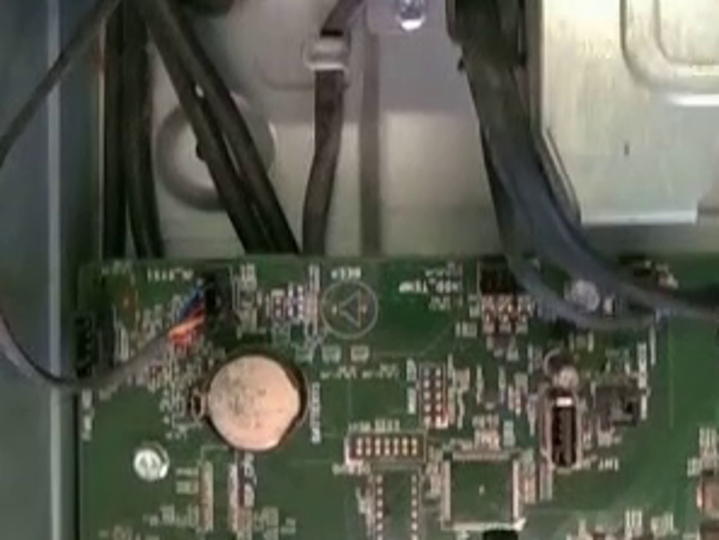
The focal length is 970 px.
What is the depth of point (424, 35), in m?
0.22
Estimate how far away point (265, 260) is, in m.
0.21
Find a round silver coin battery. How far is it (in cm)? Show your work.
Location: (255, 398)
Endpoints: (220, 368), (287, 434)
Apparent size = sqrt((287 - 220)^2 + (434 - 368)^2) = 94 px
Physical size ≈ 2.0 cm
Depth = focal length * physical size / apparent size = 970 * 2.0 / 94 = 20.6 cm
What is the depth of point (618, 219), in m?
0.13
